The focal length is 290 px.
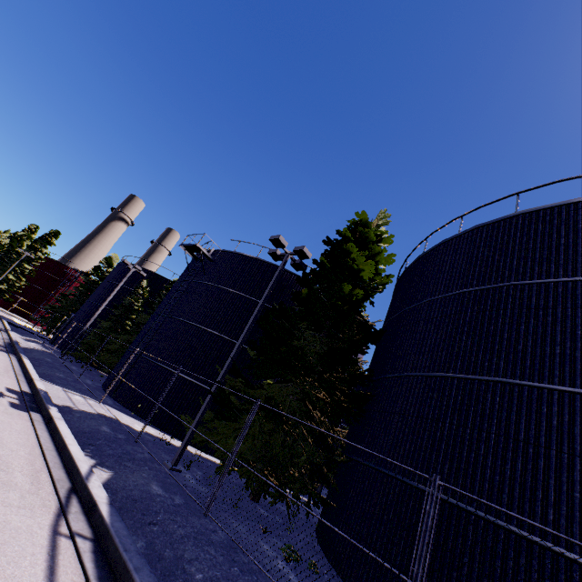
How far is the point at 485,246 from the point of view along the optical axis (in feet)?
34.1

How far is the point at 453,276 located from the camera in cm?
1082

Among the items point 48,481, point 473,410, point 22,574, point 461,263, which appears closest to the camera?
point 22,574

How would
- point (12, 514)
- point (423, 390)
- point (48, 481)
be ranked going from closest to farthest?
point (12, 514)
point (48, 481)
point (423, 390)

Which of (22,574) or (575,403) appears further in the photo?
(575,403)

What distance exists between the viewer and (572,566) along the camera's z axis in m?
5.12

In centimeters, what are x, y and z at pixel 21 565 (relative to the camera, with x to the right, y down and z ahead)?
(-343, 348, 370)

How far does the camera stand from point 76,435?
31.8 feet

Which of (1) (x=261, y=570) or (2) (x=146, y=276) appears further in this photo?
(2) (x=146, y=276)

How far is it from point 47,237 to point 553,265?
73914mm

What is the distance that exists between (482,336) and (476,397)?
6.16ft

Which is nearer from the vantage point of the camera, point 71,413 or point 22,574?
point 22,574

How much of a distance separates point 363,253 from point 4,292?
215 ft

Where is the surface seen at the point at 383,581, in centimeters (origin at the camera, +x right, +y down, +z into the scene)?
(222, 700, 701)

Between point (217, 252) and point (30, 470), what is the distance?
18020mm

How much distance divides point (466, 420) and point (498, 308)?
11.3ft

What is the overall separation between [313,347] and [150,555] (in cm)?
950

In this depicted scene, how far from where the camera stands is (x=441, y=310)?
34.0 ft

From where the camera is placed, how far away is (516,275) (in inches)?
349

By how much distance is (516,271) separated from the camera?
8.94m

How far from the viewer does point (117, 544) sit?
4.53 m

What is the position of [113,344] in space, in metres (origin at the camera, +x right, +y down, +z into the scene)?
(-17.46, 5.22, 28.58)

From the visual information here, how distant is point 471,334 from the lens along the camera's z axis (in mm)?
8859
